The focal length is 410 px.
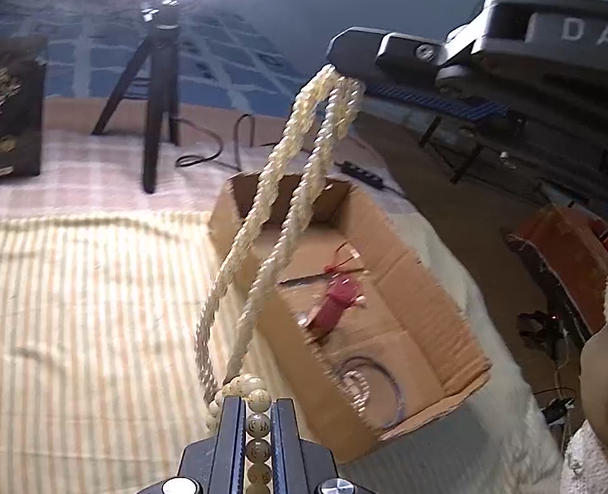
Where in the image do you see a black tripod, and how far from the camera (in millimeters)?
[157, 99], 381 millimeters

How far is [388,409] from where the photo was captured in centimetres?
32.2

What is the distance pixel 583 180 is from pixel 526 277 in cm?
169.0

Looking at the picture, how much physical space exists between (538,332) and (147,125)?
131.1 centimetres

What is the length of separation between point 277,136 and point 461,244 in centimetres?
106.2

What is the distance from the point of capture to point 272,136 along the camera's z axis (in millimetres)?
610

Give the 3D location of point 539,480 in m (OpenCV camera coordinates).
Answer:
(0.278, 0.246, 0.348)

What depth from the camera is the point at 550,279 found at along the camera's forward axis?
153.3cm

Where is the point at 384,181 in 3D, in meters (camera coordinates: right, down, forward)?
(0.132, -0.110, 0.659)

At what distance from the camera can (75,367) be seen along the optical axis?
0.774 ft

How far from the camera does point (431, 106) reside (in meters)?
0.127

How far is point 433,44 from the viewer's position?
0.106 meters

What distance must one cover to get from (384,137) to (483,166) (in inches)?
32.14

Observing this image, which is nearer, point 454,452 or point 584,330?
point 454,452

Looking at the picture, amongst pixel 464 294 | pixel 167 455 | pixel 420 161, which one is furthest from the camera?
pixel 420 161

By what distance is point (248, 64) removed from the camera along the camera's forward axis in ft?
3.051

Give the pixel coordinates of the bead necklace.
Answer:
[287, 180]

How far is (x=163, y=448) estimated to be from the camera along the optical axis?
226mm

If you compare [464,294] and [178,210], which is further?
[464,294]
